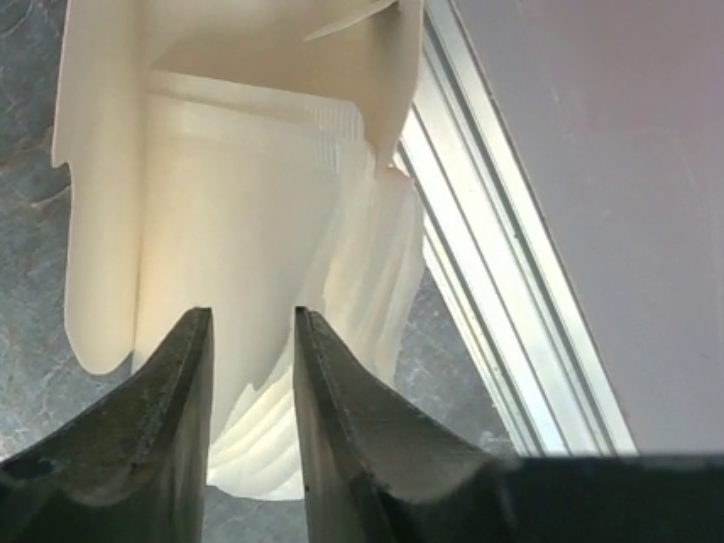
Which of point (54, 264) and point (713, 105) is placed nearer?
point (713, 105)

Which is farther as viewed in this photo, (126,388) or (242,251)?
(242,251)

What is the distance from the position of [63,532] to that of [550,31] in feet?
0.768

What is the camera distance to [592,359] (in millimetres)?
307

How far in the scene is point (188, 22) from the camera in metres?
0.225

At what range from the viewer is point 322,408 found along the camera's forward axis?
0.099 meters

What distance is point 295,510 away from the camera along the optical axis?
0.285 meters

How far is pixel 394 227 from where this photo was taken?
14.9cm

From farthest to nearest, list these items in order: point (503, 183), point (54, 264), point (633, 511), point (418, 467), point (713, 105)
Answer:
1. point (503, 183)
2. point (54, 264)
3. point (713, 105)
4. point (418, 467)
5. point (633, 511)

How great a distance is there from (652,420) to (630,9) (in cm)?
18.4

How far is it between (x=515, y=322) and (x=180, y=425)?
0.216 metres

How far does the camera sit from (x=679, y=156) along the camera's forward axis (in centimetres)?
21.8

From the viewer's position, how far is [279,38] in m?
0.226

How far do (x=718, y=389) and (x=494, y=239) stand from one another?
0.090m

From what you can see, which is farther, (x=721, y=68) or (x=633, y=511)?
(x=721, y=68)

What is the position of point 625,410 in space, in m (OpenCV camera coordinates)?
(0.108, 0.057, 0.324)

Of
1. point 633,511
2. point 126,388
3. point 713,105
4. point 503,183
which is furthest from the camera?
point 503,183

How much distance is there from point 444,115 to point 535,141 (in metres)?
0.036

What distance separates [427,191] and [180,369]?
17.5 centimetres

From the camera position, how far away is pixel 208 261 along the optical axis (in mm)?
179

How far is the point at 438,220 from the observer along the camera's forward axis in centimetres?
27.2

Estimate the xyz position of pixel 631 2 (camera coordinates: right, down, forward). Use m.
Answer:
(0.070, -0.071, 0.199)

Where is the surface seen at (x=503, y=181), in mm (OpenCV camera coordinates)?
(51, -33, 277)
